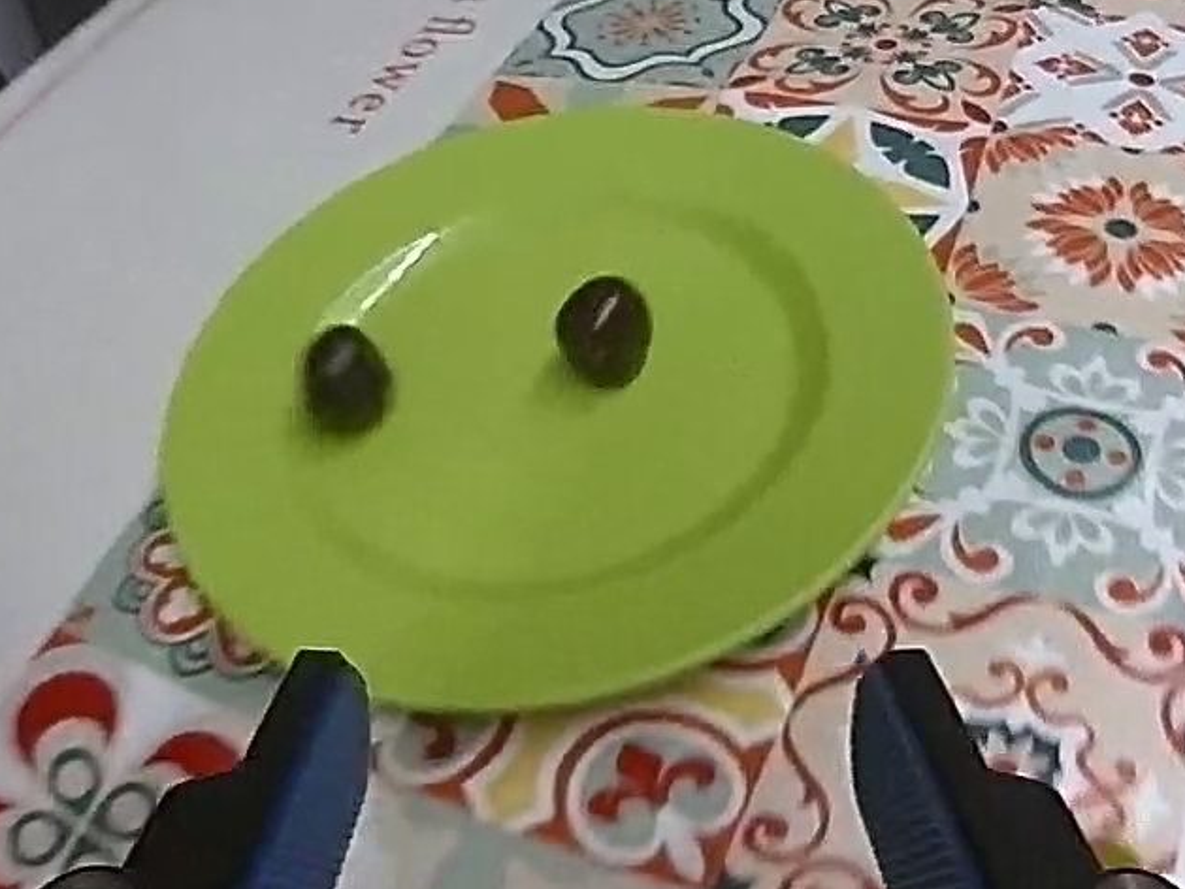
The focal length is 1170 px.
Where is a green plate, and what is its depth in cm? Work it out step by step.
Pixel: (524, 541)
Endpoints: (166, 492), (950, 327)
Span in the image = √((950 − 166)² + (492 − 327)²) = 801 px
Physical span ≈ 21.4 cm
Depth = focal length × physical span / span in the image = 1170 × 21.4 / 801 = 31.3 cm
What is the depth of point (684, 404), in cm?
30.9
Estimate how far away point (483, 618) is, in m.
0.26
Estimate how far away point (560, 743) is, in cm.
25.1
